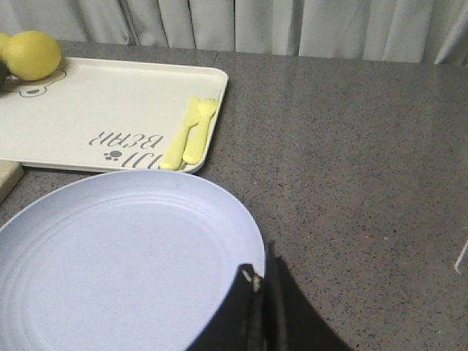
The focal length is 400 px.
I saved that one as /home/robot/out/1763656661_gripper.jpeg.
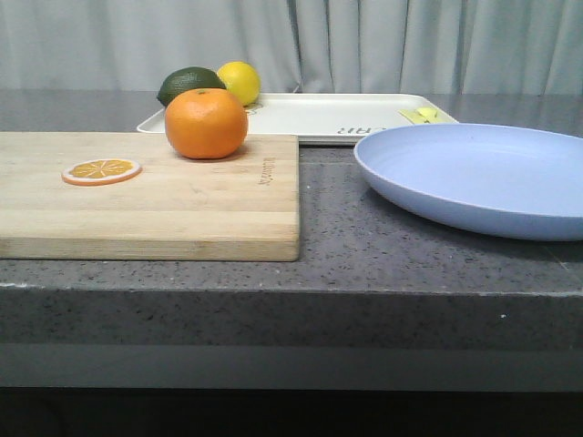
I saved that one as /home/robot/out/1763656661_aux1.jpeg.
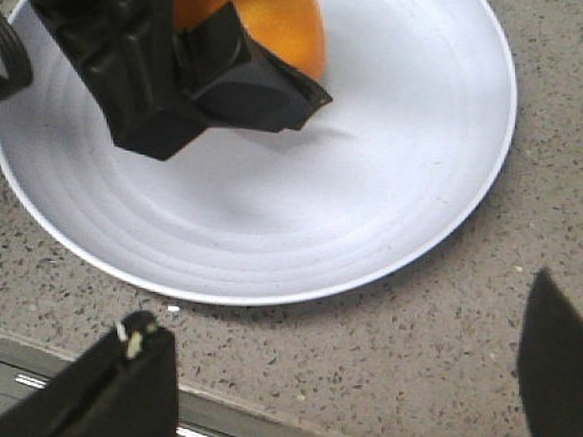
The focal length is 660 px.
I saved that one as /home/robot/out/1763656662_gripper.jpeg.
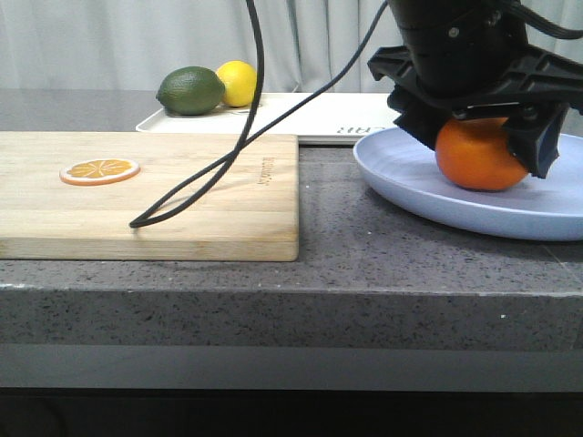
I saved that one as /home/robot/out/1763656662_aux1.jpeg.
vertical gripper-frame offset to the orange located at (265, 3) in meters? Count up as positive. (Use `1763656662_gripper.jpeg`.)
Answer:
0.042
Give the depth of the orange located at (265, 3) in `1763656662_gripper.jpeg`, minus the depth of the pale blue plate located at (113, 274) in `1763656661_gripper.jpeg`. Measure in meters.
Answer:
-0.077
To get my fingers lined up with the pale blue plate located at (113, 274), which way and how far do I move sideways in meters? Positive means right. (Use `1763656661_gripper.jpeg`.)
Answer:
-0.126
